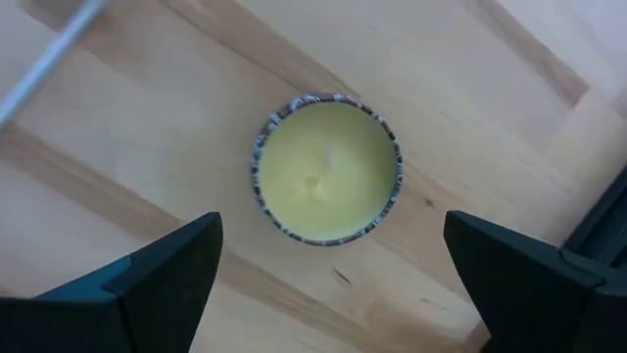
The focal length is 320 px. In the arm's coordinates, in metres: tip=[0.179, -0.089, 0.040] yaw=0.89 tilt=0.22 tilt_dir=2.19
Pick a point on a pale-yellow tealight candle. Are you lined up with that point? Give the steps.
Pale-yellow tealight candle: pixel (328, 169)
Going straight down, the gripper lands at: (333, 212)
Offset right in the picture ≈ -0.002 m
Offset up in the picture ≈ 0.018 m
Picture right, in the arm's axes = (cos(yaw), sin(yaw)) = (cos(0.89), sin(0.89)) = (0.629, 0.777)
Picture up, in the arm's axes = (-sin(yaw), cos(yaw)) = (-0.777, 0.629)
Move = offset right × picture right + offset up × picture up = -0.002 × (0.629, 0.777) + 0.018 × (-0.777, 0.629) = (-0.015, 0.010) m
Target = tip + move = (0.179, -0.089) + (-0.015, 0.010) = (0.164, -0.079) m
Length of the move = √((-0.015)² + 0.010²) = 0.018 m
Lined up (within 0.02 m)? 0.018 < 0.02, so yes
